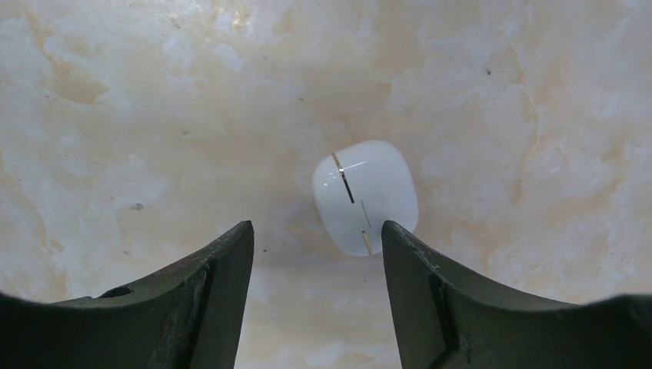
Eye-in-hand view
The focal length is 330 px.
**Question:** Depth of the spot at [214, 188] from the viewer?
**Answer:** roughly 0.160 metres

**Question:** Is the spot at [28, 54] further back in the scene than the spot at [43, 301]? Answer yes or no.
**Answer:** no

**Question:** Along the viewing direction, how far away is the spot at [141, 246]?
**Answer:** roughly 0.165 metres

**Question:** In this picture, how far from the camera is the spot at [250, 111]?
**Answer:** roughly 0.152 metres

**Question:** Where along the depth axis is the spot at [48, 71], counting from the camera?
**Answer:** roughly 0.138 metres

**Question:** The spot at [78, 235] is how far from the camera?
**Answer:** roughly 0.159 metres

